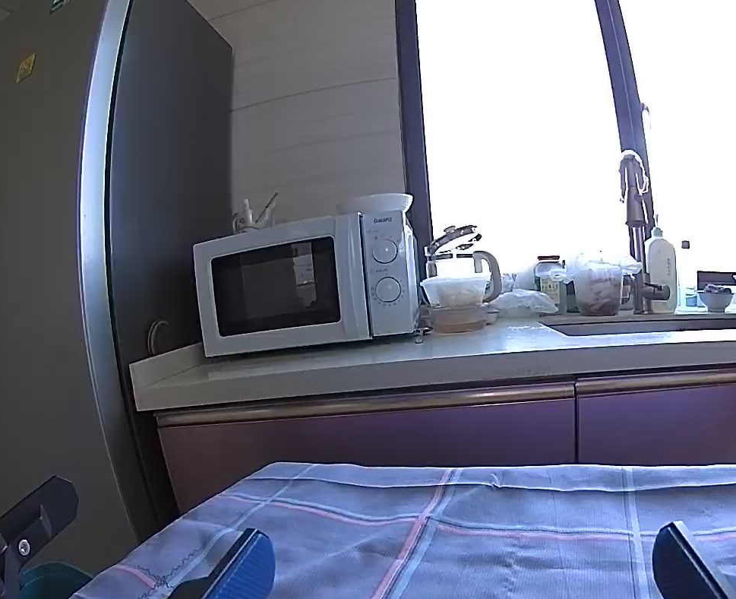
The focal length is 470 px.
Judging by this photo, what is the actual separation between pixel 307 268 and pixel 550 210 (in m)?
0.794

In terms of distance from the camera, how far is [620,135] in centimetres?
127.5

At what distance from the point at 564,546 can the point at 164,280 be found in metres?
0.930

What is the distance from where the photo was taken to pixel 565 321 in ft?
3.531

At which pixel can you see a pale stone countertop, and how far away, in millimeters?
(382, 364), 706 millimeters

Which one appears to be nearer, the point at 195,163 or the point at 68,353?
the point at 68,353

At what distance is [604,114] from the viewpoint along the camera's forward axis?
4.227 ft

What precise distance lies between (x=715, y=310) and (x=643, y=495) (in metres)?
1.075

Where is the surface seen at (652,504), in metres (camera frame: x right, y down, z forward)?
(0.233, 0.163, 0.306)

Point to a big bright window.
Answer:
(595, 106)

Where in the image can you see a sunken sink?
(671,326)

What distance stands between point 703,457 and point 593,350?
0.291 metres

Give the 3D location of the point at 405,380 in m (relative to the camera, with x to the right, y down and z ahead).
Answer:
(0.057, 0.122, 0.699)

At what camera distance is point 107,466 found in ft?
2.293

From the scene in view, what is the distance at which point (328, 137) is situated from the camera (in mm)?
1306

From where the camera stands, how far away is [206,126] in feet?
3.891

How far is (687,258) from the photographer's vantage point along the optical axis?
1106 millimetres

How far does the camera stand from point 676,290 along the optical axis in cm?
106.3

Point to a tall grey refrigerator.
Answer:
[33,258]

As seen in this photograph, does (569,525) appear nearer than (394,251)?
Yes

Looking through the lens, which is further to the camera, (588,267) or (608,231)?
(608,231)
